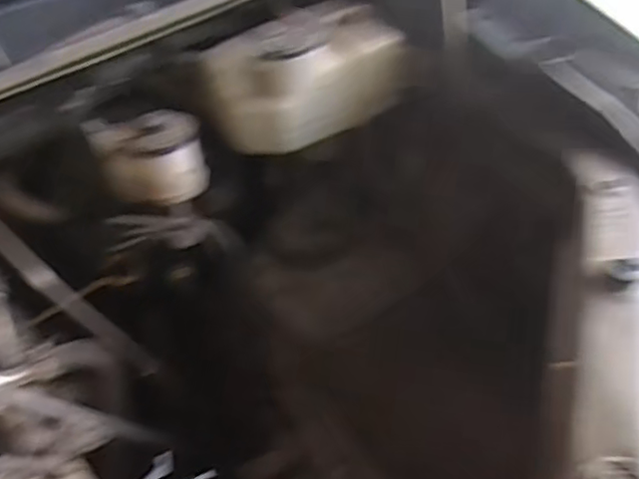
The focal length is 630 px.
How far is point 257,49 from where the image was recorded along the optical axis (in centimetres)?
54.6

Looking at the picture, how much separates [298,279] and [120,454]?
28.4cm

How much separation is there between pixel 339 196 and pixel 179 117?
18.5cm

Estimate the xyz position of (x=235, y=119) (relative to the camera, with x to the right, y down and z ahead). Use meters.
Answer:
(-0.077, -0.110, 0.581)

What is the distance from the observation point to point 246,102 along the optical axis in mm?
568

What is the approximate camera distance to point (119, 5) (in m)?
0.56

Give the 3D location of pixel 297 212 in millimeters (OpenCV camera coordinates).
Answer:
(-23, -28, 669)

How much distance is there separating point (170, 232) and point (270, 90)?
0.18 meters

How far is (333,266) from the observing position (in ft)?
2.08

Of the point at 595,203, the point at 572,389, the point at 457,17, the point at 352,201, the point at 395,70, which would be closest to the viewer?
the point at 572,389

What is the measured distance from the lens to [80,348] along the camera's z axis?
0.60 metres

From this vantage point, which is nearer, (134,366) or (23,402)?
(23,402)

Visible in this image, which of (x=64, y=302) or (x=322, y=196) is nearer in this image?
(x=64, y=302)

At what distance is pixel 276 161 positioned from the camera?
75.1 cm

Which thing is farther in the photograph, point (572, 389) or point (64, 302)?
point (64, 302)

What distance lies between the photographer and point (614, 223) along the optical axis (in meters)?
0.40

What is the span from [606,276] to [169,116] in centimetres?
37.5

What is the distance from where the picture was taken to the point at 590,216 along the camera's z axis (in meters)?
0.41

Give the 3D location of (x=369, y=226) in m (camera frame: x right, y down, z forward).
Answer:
(0.050, -0.013, 0.633)

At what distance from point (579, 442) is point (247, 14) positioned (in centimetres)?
52.5

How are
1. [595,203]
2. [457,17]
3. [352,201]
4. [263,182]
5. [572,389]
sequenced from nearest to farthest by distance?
[572,389] < [595,203] < [457,17] < [352,201] < [263,182]

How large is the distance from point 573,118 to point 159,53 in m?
0.38

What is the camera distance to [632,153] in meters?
0.44
